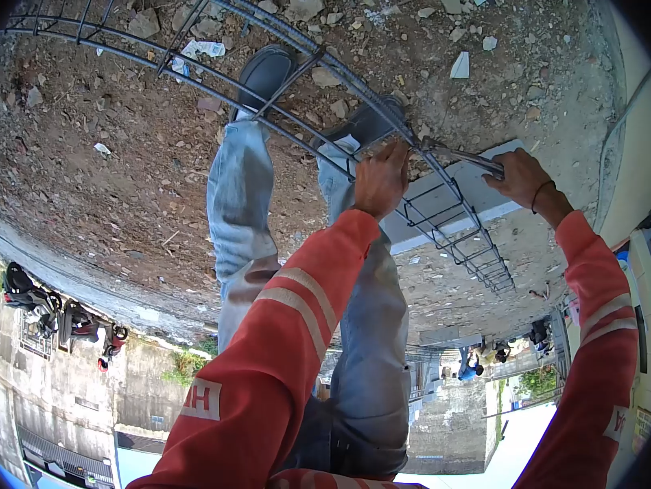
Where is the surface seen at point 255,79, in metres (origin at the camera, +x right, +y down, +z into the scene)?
(-0.144, -0.353, 0.433)

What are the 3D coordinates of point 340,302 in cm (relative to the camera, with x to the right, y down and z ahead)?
(1.8, 7.0, 30.1)

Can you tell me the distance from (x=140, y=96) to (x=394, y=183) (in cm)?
69.6

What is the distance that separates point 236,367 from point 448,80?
72.0cm

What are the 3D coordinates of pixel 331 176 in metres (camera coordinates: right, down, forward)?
(0.014, -0.162, 0.581)

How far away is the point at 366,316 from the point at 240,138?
1.401 ft

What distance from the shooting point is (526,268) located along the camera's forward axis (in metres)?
1.525

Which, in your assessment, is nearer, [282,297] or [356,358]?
[282,297]

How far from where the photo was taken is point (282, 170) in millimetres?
776

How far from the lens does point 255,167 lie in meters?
0.491

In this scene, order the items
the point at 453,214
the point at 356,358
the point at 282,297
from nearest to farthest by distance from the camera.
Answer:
the point at 282,297 < the point at 356,358 < the point at 453,214

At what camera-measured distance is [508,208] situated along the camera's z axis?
2.079 feet

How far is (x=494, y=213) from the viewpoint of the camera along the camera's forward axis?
0.640 metres

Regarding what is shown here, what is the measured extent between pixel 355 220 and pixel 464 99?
20.56 inches

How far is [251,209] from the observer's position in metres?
0.444

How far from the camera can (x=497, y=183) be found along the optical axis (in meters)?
0.342

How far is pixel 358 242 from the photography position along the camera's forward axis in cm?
34.7

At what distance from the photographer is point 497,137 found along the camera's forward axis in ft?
2.024

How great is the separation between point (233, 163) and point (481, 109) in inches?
26.92

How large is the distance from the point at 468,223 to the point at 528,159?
0.428 meters

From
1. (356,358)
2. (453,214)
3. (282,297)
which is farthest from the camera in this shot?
(453,214)
